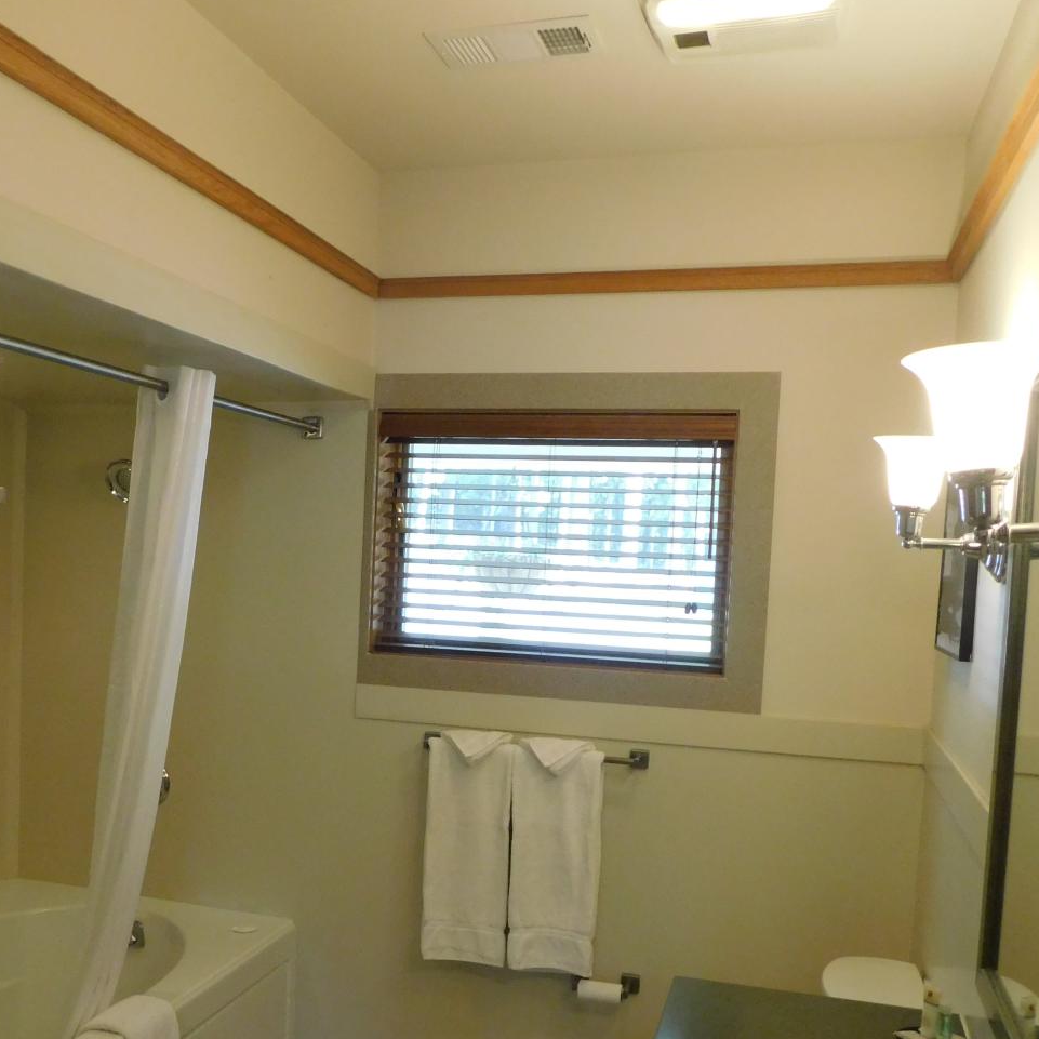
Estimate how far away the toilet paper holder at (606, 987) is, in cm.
300.8
